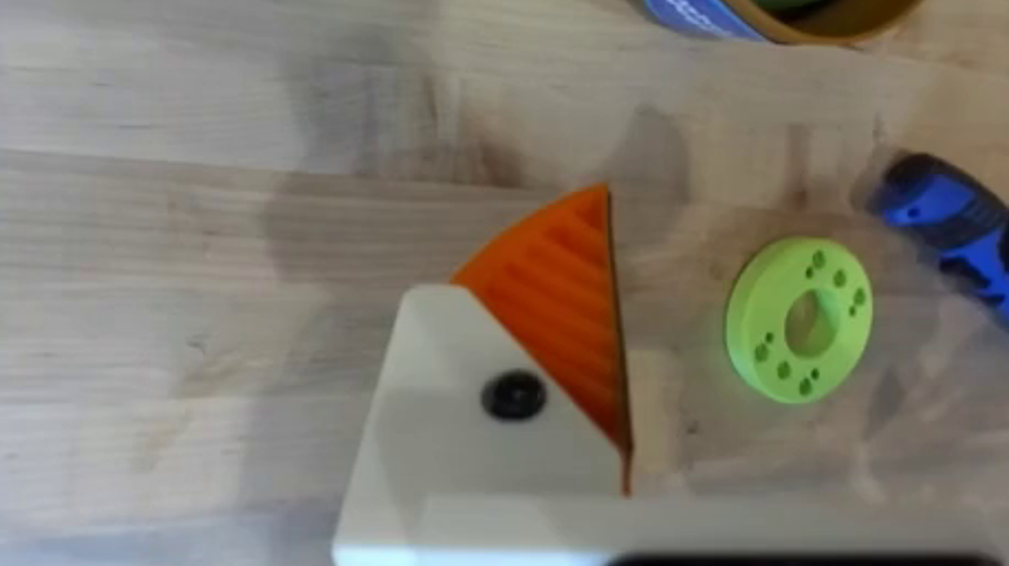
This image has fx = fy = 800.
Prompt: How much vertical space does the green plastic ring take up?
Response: Approx. 0.9 inches.

